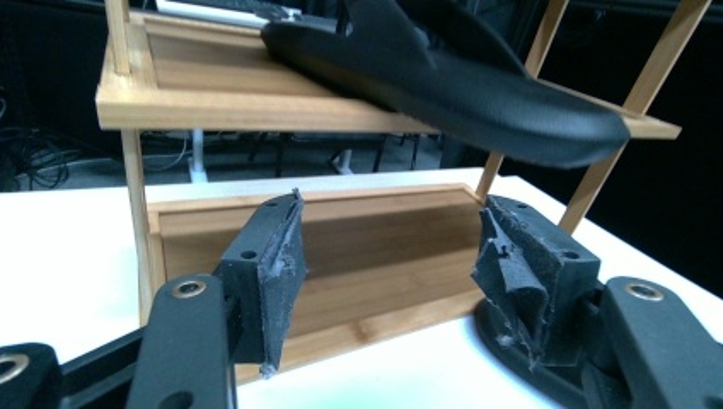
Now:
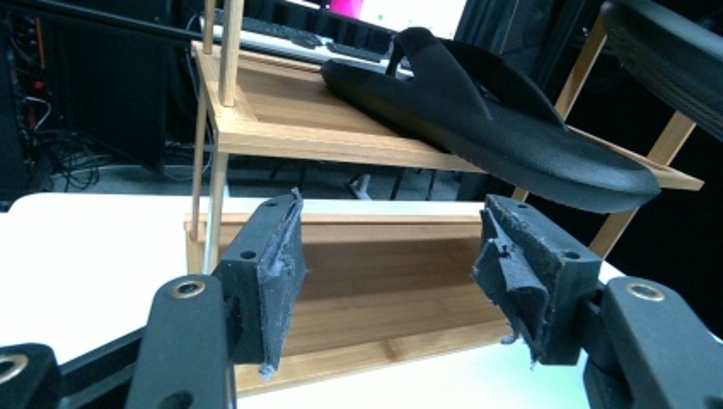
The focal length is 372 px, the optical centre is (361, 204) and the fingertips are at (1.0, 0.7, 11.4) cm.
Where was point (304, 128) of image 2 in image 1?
[218, 94]
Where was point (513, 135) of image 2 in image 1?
[461, 85]
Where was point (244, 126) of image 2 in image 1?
[135, 95]
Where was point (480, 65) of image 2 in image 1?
[434, 16]
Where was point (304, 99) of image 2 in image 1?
[234, 65]
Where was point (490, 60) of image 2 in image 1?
[444, 8]
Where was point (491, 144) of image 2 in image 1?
[439, 97]
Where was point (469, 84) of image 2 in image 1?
[413, 31]
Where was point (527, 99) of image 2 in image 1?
[485, 48]
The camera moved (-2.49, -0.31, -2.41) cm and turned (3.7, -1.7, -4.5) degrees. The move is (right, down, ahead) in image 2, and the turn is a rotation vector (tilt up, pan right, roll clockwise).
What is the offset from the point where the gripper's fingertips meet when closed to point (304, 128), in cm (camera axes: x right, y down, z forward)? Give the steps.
In image 1: (218, 94)
Lens distortion: small
With the camera's turn undone = (218, 94) rotated by (-3.7, 1.7, 4.5) degrees = (241, 111)
Shift in x = 241 - 304 = -63 px
Pixels from centre = 241 - 361 = -120 px
Depth = (focal length * move right - pixels from centre * move ahead) / shift = (372 * (-2.49) - (-120) * (-2.41)) / (-63) = (-926.28 - 289.2) / (-63) = -1215.48 / (-63) = 19.3 cm
Right of the camera = (x - centre x) * depth / focal length = (304 - 361) * 19.3 / 372 = -3.0 cm
Down from the camera = (y - centre y) * depth / focal length = (128 - 204) * 19.3 / 372 = -3.9 cm
From the fingertips = (right, down, depth) - fingertips = (-3.0, -3.9, 19.3) - (1.0, 0.7, 11.4) = (-4.0, -4.6, 7.9) cm
Would closing now pinch that exact spot? no
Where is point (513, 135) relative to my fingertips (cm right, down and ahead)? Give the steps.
In image 1: (461, 85)
Lens distortion: small
With the camera's turn undone = (461, 85) rotated by (-3.7, 1.7, 4.5) degrees = (479, 119)
Shift in x = 479 - 513 = -34 px
Pixels from centre = 479 - 361 = 118 px
Depth = (focal length * move right - pixels from centre * move ahead) / shift = (372 * (-2.49) - 118 * (-2.41)) / (-34) = (-926.28 - (-284.38)) / (-34) = -641.9 / (-34) = 18.9 cm
Right of the camera = (x - centre x) * depth / focal length = (513 - 361) * 18.9 / 372 = 7.7 cm
Down from the camera = (y - centre y) * depth / focal length = (135 - 204) * 18.9 / 372 = -3.5 cm
From the fingertips = (right, down, depth) - fingertips = (7.7, -3.5, 18.9) - (1.0, 0.7, 11.4) = (6.7, -4.2, 7.5) cm
Would closing now pinch that exact spot? no
